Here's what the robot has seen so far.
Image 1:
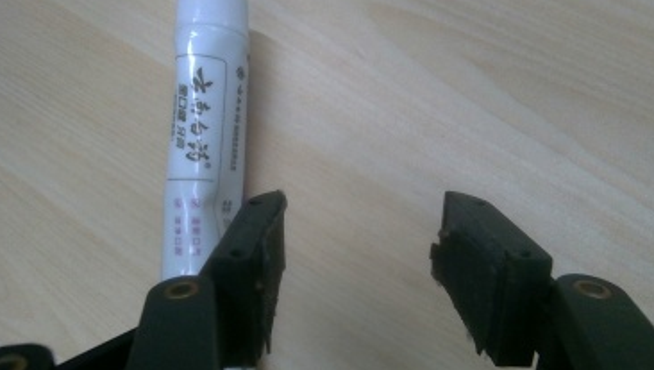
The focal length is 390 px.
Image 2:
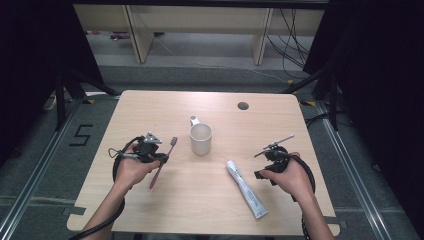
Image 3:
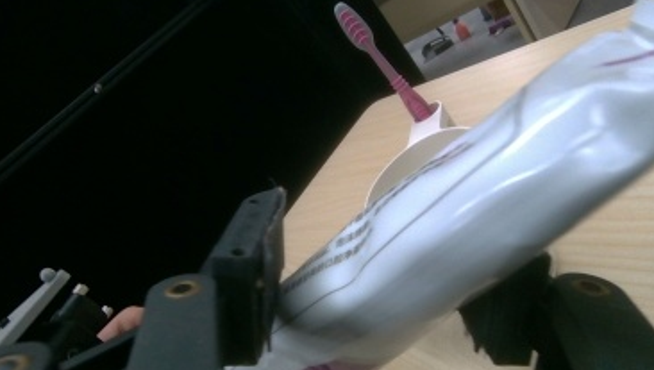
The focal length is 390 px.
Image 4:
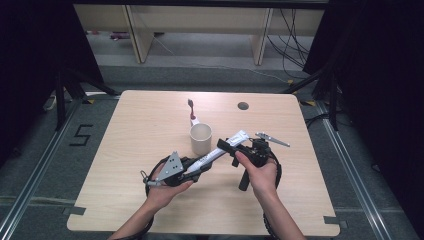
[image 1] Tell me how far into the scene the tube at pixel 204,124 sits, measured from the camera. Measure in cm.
The camera is 13.5cm from the tube at pixel 204,124.
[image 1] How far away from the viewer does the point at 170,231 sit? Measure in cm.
13.3cm from the camera.
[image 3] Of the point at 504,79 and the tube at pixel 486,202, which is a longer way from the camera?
Probably the point at 504,79.
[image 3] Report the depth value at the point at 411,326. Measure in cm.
Looks like 7.5cm.
